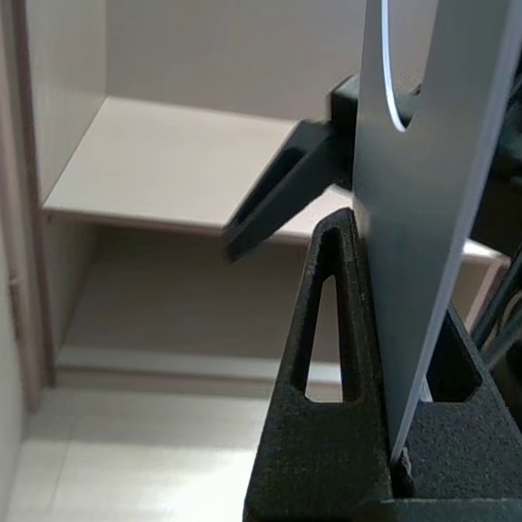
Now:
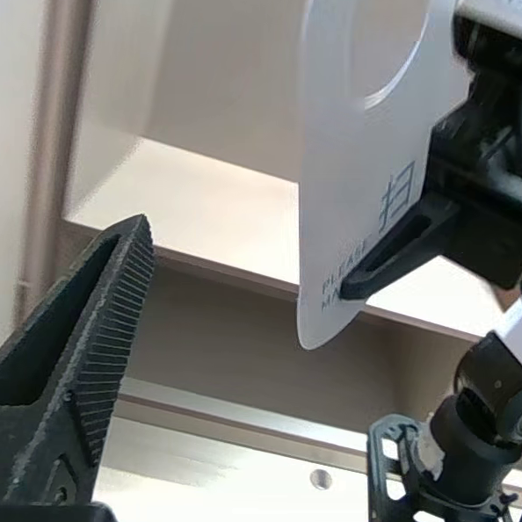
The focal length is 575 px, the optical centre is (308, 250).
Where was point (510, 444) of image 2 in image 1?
out of view
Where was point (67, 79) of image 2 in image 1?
[8, 53]
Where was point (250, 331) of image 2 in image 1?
[255, 280]
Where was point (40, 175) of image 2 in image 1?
[4, 165]
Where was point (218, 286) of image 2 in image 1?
[213, 239]
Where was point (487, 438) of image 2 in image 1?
out of view
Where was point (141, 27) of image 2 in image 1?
out of view
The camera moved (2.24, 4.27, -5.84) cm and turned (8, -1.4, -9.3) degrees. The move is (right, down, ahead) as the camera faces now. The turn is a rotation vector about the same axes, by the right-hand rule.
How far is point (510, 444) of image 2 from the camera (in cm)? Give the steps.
Same point in image 1: out of view, so can't triangulate
Depth ~ 49.8 cm
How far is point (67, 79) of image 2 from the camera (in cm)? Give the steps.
Same point in image 1: (8, 53)
Lens distortion: small
Without the rotation = (8, 53) rotated by (-8, 1.4, 9.3) degrees = (65, 99)
Shift in y = 99 - 79 = 20 px
Pixels from centre = 99 - 250 = -151 px
Depth = (focal length * move down - pixels from centre * move ahead) / shift = (575 * 4.27 - (-151) * (-5.84)) / 20 = (2455.25 - 881.84) / 20 = 1573.41 / 20 = 78.7 cm
